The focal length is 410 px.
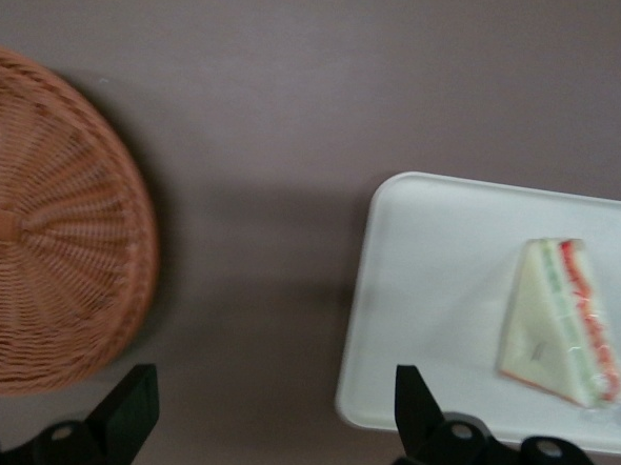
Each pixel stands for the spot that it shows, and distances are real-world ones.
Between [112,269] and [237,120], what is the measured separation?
177 mm

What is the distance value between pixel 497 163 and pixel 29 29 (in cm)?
41.2

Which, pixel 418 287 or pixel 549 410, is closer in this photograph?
pixel 418 287

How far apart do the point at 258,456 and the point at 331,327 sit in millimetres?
172

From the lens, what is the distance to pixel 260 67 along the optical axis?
0.347m

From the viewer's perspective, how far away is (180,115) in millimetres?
354

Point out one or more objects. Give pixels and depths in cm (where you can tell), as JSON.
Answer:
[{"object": "reddish-brown wicker basket", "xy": [44, 246], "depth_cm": 36.8}, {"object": "clear-wrapped sandwich", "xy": [560, 319]}, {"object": "cream tray", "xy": [423, 278], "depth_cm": 39.1}]

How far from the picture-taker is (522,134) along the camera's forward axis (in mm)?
362

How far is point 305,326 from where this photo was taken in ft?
1.325

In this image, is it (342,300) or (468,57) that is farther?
(342,300)

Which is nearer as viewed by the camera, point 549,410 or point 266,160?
point 266,160

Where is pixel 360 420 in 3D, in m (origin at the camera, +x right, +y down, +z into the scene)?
(0.053, 0.198, 0.425)

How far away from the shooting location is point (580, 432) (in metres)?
0.436

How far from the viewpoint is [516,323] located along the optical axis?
40.3 cm

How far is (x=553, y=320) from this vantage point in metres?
0.358

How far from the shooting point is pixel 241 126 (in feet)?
1.172

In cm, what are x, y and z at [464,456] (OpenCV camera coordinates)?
(3.6, 5.2, 9.3)

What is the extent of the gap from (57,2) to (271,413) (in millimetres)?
422
